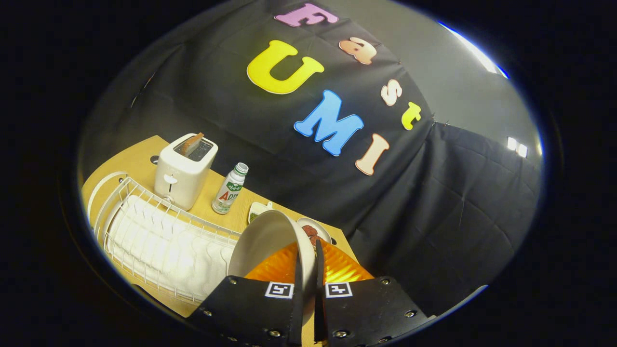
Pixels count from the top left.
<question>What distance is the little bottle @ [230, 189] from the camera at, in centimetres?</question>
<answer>37.5 centimetres</answer>
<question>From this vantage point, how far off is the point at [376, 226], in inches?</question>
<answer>41.7 inches</answer>
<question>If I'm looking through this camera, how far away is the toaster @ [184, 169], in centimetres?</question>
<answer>25.2 centimetres</answer>
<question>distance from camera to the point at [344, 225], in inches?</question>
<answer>45.2 inches</answer>
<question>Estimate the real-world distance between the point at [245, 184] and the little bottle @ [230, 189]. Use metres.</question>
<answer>0.422 metres</answer>
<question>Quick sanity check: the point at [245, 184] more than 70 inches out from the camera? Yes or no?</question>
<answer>no</answer>
